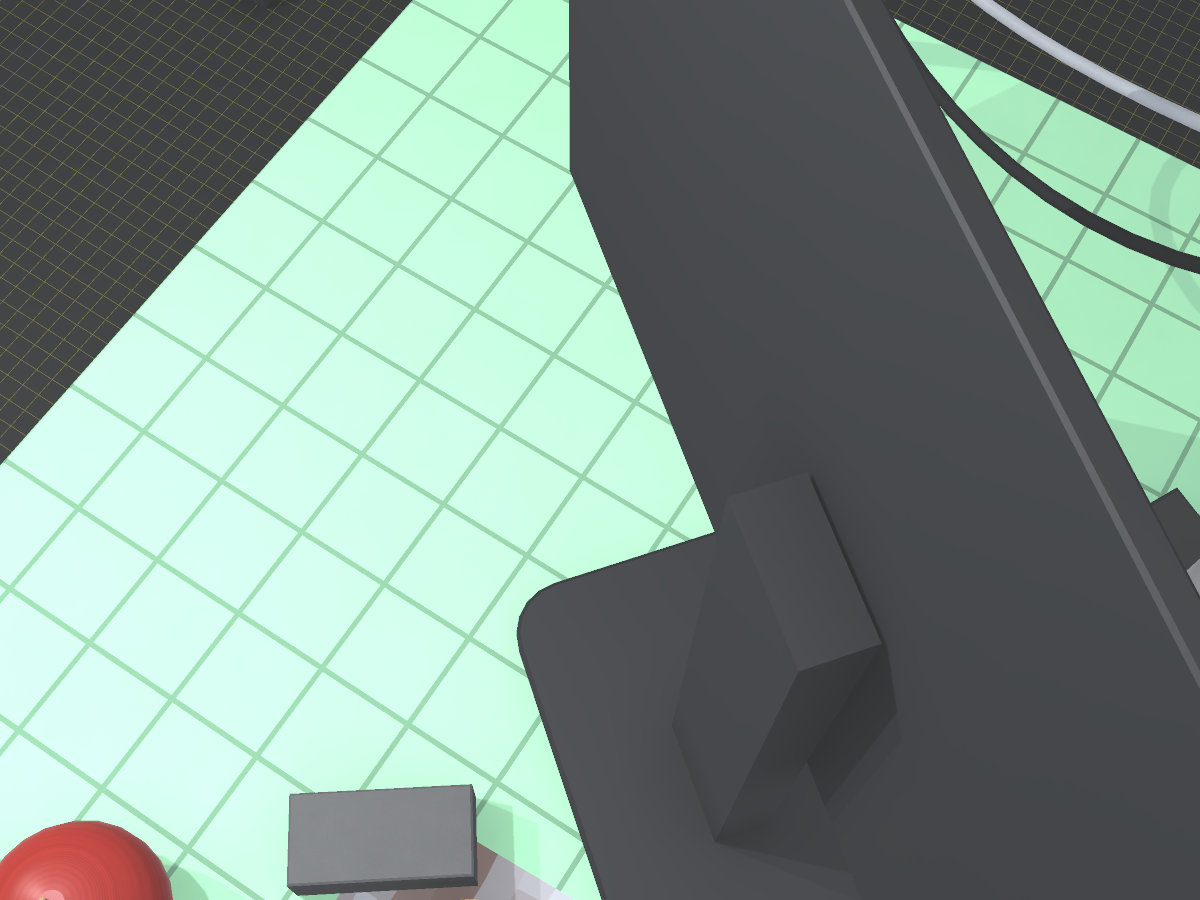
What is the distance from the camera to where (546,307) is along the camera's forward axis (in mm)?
783

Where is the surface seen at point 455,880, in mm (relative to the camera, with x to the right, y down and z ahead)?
(-62, 184, 644)

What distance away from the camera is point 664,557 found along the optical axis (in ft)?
2.351

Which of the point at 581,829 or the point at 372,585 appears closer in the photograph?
the point at 581,829

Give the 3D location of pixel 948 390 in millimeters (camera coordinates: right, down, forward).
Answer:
(75, -13, 323)

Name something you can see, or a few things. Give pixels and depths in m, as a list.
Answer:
- block [382, 840]: 0.641 m

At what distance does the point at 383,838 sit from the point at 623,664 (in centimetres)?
13.4

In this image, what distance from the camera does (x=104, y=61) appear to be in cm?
173.3

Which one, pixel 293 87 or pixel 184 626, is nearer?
pixel 184 626

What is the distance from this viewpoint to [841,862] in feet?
2.164

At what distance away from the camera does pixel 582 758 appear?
67.6 centimetres

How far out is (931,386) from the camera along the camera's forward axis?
332 millimetres

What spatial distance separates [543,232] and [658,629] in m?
0.230

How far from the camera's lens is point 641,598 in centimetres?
70.8

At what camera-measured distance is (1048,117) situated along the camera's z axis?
0.839m

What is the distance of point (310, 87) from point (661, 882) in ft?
4.190

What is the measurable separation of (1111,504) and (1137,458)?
516mm

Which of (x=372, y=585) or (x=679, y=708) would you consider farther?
(x=372, y=585)
